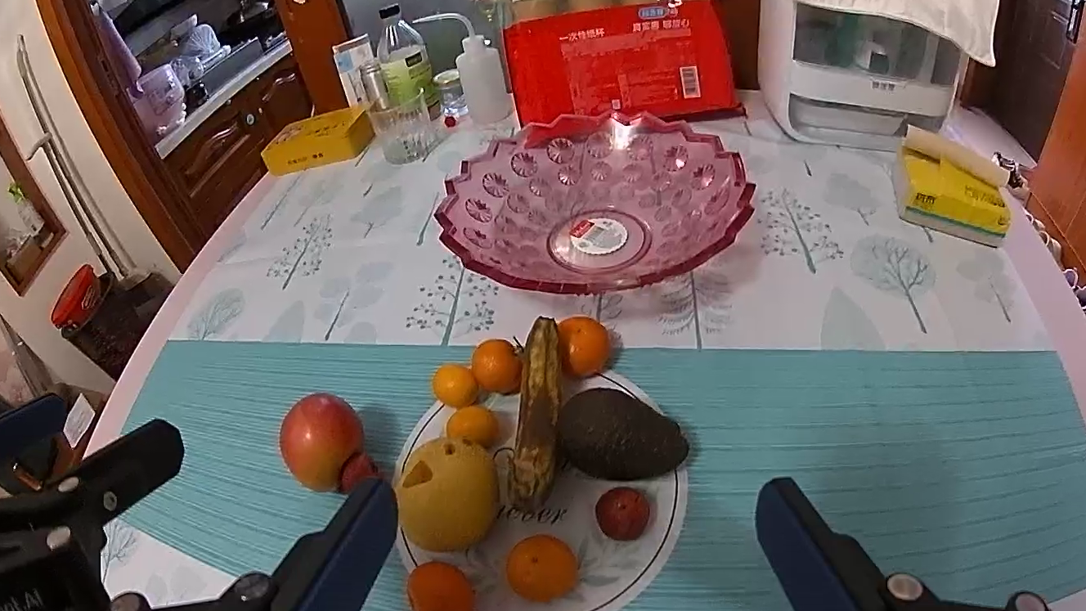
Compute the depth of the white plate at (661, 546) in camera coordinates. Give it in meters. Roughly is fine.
0.29 meters.

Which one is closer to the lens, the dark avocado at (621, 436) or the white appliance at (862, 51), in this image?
The dark avocado.

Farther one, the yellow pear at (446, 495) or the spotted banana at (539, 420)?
The spotted banana.

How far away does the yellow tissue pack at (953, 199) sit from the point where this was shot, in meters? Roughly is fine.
0.40 meters.

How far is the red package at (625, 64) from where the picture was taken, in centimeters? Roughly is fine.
54 centimeters.

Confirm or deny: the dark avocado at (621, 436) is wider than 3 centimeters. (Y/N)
Y.

